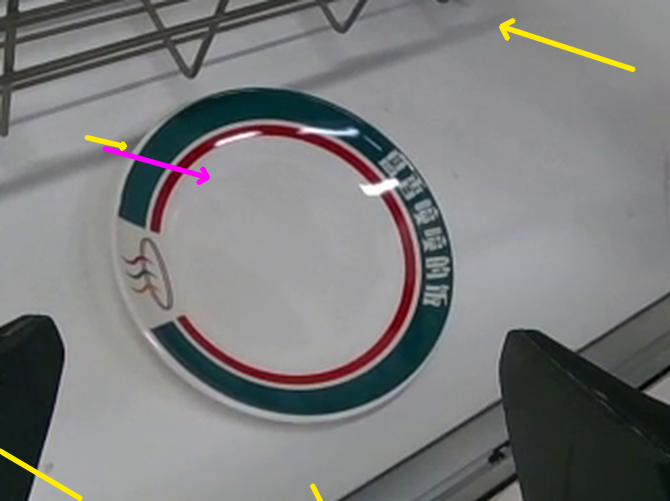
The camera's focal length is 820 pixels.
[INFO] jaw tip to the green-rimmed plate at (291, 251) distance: 32.0 centimetres
